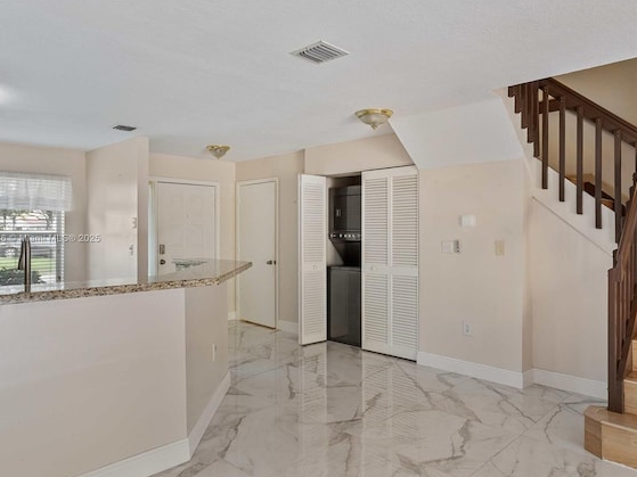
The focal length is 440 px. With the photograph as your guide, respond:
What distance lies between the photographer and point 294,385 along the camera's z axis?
376 centimetres

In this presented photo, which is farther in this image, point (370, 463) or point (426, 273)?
point (426, 273)

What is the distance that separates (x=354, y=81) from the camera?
295cm

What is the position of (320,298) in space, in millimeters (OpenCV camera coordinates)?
(27, 714, 5233)

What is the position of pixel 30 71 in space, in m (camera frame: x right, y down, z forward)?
(-1.81, -1.05, 2.79)

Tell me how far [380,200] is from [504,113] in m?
1.65

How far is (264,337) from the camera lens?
5.46 m

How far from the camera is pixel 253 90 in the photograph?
318cm

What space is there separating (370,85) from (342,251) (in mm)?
2765

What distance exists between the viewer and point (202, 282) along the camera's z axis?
2547 mm

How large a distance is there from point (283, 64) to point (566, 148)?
3.25 meters

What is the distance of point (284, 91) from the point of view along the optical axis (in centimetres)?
319

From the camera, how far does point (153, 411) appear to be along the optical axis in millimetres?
2418

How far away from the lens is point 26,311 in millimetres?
2011

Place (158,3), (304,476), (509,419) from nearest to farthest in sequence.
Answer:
(158,3) < (304,476) < (509,419)

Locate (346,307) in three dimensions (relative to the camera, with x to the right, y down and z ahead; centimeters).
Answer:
(33, 81, 513)

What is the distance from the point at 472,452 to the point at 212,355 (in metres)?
1.80

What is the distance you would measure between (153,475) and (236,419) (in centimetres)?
77

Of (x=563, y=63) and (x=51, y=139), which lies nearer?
(x=563, y=63)

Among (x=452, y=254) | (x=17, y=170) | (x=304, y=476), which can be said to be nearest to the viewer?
(x=304, y=476)

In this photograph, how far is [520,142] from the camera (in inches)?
141

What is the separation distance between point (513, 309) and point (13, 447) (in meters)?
3.51

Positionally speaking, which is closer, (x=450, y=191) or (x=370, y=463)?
(x=370, y=463)
